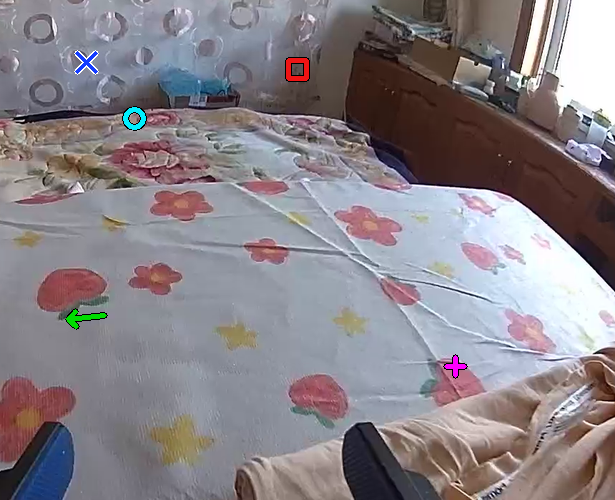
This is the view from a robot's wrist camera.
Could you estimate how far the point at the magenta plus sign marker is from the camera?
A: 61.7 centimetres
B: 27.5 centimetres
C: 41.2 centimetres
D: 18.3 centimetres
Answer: B
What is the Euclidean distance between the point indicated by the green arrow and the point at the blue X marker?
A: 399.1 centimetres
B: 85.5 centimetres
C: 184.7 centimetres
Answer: C
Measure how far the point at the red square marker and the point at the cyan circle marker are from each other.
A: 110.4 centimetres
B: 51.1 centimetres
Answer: A
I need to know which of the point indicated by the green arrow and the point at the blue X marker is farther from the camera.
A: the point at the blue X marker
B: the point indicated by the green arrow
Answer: A
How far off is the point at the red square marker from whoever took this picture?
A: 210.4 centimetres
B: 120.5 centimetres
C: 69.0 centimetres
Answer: A
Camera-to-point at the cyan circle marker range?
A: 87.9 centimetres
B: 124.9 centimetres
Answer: B
